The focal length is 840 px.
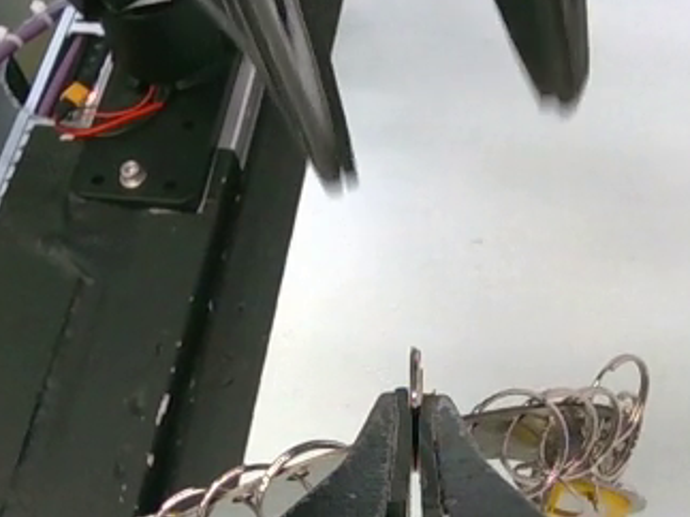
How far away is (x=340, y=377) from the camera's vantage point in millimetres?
399

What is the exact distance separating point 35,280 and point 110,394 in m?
0.08

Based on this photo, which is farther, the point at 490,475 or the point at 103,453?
the point at 103,453

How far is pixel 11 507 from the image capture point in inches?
14.98

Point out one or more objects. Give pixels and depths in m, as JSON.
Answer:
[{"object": "small yellowish tag", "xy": [586, 511], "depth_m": 0.344}]

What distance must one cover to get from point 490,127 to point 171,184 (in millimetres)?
175

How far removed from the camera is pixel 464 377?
0.39 m

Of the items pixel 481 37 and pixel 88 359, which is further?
pixel 481 37

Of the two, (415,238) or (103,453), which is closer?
(103,453)

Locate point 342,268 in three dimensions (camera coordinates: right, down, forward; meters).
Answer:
(0.000, 0.005, 0.429)

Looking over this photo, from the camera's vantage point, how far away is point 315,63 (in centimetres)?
12.2

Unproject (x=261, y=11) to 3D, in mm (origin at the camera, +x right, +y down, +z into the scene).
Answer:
(-11, -34, 119)

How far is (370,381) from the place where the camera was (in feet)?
1.30

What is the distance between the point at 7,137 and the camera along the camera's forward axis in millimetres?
495

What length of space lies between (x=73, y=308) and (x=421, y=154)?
0.20m

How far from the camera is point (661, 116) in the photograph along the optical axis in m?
0.45

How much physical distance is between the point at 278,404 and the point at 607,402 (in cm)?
15.4

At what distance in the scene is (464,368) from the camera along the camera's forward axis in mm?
393
